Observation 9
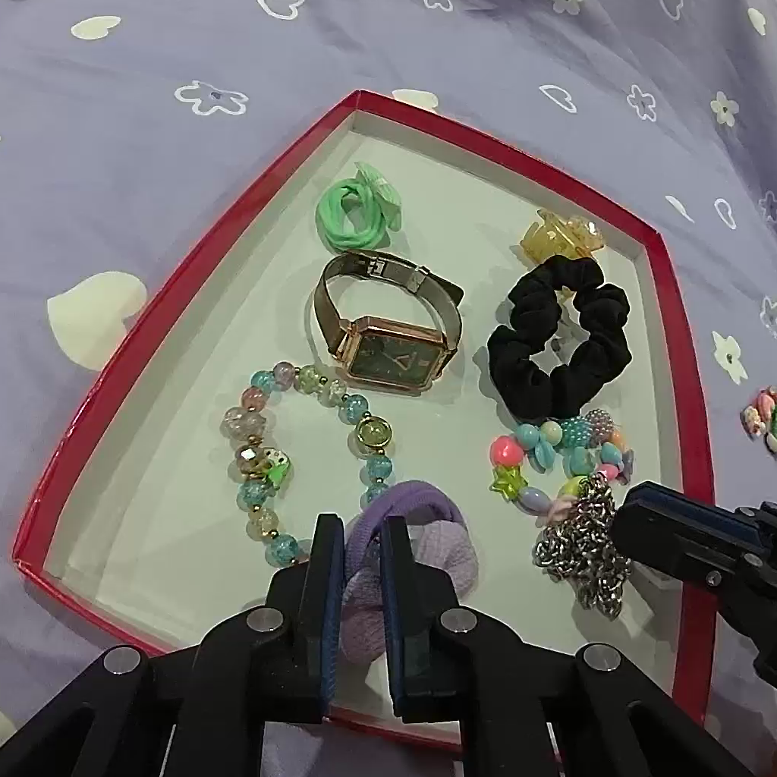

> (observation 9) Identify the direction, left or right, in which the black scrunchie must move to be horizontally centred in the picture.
Left.
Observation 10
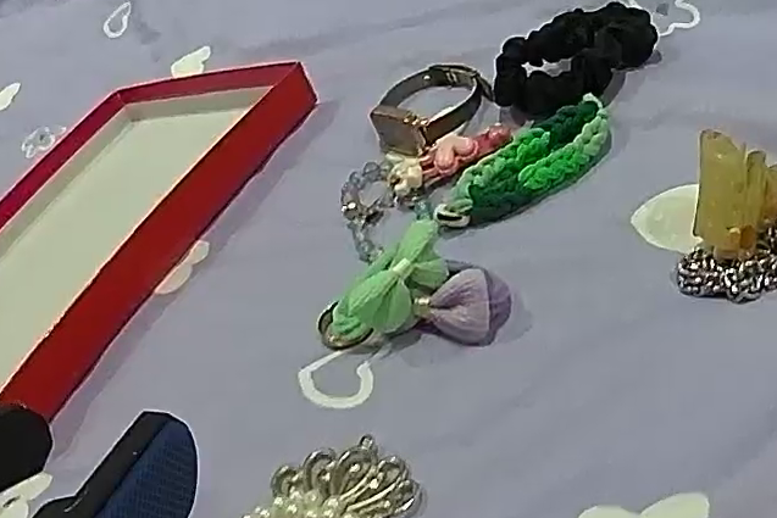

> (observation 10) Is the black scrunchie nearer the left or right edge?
Right.
